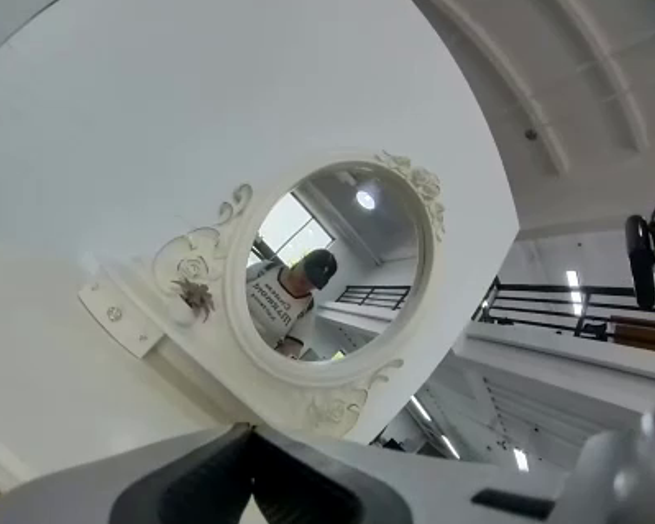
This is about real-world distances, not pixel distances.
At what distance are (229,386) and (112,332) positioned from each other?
232mm

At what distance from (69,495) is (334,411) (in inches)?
25.16

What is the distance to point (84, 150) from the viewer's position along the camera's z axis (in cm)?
40.2

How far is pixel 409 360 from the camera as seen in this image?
2.311 feet

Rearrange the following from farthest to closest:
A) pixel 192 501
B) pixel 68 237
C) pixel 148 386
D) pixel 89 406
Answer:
pixel 68 237, pixel 148 386, pixel 89 406, pixel 192 501

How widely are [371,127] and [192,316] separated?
679 mm

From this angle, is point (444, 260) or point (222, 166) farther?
point (444, 260)

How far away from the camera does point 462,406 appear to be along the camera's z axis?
3.87 metres

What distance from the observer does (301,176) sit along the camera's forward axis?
1.943ft

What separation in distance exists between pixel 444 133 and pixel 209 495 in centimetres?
104.3

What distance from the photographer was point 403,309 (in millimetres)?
717

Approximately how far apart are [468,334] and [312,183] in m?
3.32

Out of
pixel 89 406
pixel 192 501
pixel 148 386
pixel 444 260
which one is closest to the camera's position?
pixel 192 501

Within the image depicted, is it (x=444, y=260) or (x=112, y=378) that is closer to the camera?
(x=112, y=378)

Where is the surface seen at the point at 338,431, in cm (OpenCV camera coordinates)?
(5.3, 44.1, 57.6)

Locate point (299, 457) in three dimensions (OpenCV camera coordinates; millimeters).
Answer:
(-6, 64, 66)

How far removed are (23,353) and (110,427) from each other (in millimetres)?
126

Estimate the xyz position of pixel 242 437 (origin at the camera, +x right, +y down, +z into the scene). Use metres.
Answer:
(-0.031, 0.071, 0.080)

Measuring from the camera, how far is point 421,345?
0.73 meters

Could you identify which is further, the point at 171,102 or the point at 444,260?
the point at 444,260

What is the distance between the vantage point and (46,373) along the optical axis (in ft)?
0.42

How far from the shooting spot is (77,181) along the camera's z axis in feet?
1.27

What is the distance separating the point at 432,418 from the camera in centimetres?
434.3
